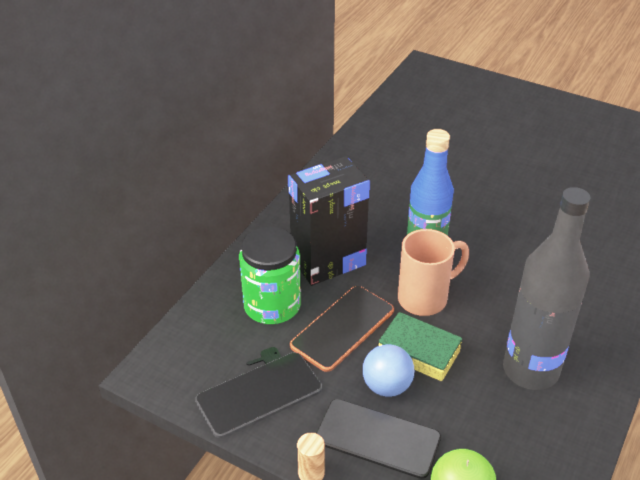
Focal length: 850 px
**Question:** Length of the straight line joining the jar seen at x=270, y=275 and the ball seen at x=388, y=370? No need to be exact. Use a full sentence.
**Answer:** The distance of the jar seen at x=270, y=275 from the ball seen at x=388, y=370 is about 0.20 m.

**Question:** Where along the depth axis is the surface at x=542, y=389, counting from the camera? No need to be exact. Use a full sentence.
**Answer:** Looking through the camera, the surface at x=542, y=389 is about 1.12 m away.

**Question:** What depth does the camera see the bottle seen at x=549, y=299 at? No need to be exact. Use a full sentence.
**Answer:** Judging by eye, the bottle seen at x=549, y=299 is 1.01 m from the camera.

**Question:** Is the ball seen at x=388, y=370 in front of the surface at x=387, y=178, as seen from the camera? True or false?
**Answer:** True.

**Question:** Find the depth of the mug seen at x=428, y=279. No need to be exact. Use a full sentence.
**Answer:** The camera depth at the mug seen at x=428, y=279 is 1.17 m.

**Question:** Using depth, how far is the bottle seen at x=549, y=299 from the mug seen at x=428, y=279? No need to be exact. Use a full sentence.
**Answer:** A string stretched from the bottle seen at x=549, y=299 to the mug seen at x=428, y=279 would measure 0.20 m.

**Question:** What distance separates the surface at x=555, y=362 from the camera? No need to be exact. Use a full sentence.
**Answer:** The surface at x=555, y=362 appears at a camera distance of 1.09 m.

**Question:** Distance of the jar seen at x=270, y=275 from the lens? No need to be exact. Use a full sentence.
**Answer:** The jar seen at x=270, y=275 is at a depth of 1.14 m.

